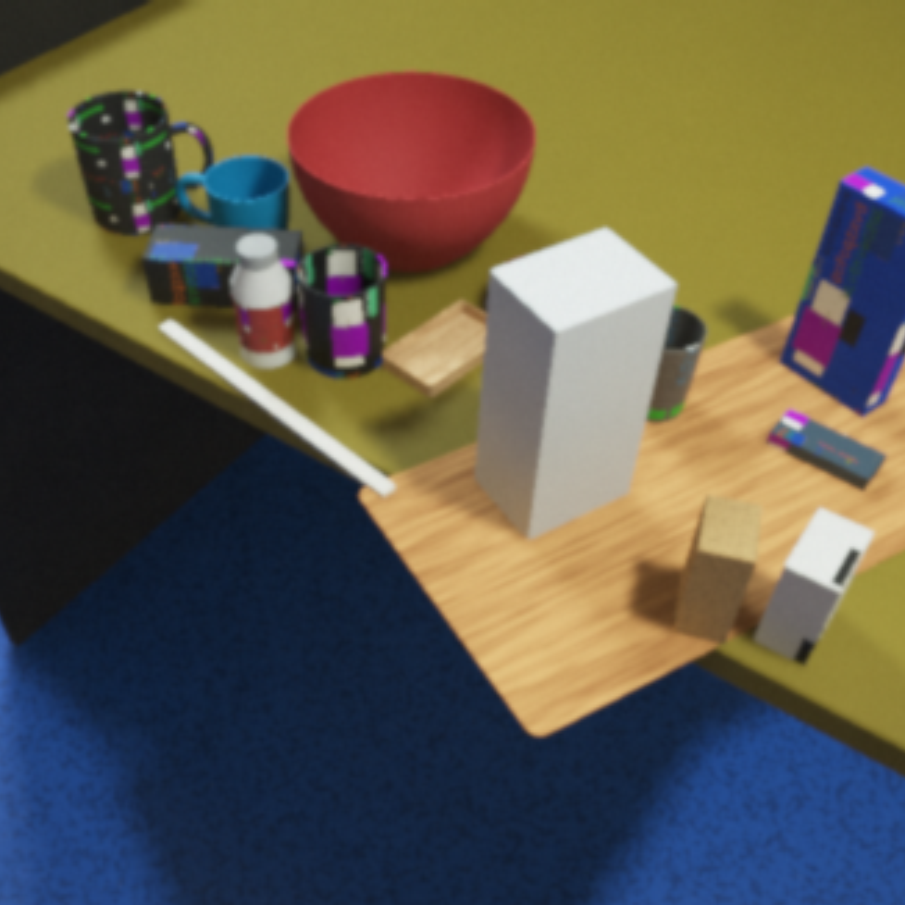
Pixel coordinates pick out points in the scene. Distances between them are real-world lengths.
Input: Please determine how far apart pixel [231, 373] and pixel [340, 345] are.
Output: Approx. 4 in.
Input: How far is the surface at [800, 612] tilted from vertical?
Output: Approx. 0 degrees.
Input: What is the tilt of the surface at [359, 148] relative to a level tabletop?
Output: Approx. 62 degrees.
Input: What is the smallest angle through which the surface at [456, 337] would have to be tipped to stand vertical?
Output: Approx. 89 degrees.
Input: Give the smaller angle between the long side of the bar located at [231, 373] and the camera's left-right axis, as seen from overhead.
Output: Approx. 43 degrees.
